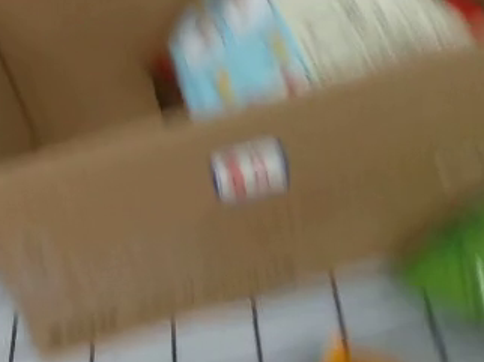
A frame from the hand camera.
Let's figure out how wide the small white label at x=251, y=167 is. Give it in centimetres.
3.8 cm
